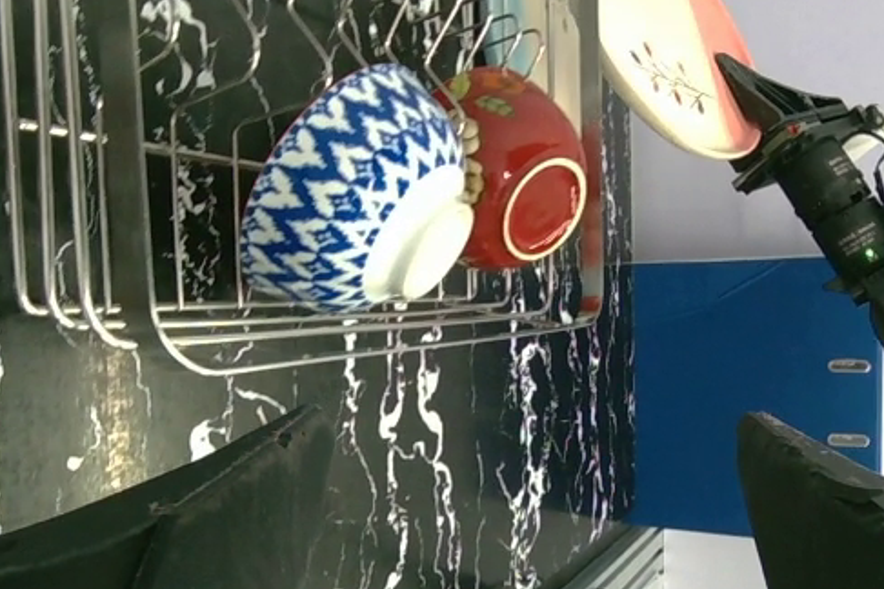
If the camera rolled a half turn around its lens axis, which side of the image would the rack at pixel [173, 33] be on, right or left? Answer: right
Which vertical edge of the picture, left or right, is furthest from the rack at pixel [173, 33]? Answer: right
